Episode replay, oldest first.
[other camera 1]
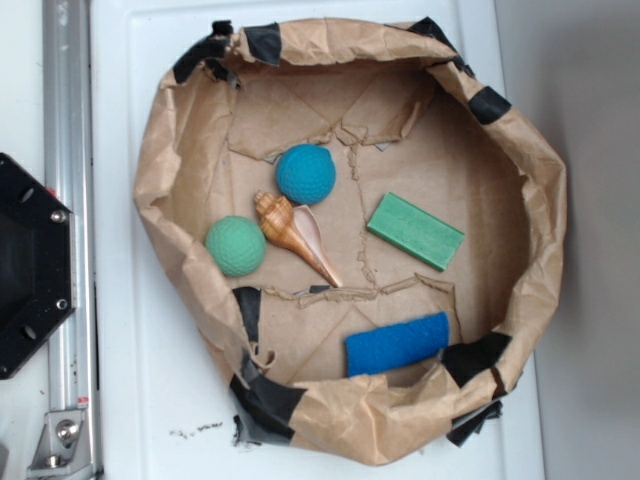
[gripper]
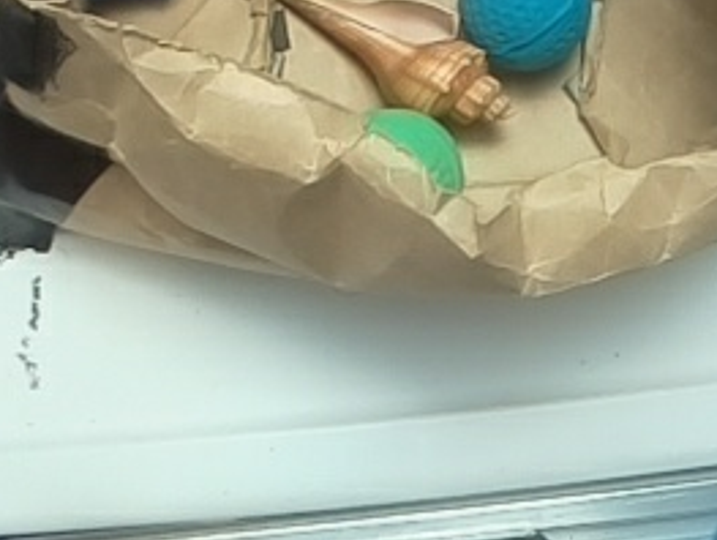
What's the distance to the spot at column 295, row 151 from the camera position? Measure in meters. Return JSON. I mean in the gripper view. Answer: {"estimate_m": 0.193}
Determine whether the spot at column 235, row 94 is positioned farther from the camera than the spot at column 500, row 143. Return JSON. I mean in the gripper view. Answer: {"estimate": false}
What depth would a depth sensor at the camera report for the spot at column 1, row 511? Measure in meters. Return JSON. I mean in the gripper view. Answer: {"estimate_m": 0.297}
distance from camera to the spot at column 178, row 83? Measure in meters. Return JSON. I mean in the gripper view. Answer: {"estimate_m": 0.195}
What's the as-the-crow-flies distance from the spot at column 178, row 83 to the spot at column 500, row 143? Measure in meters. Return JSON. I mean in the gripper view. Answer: {"estimate_m": 0.131}
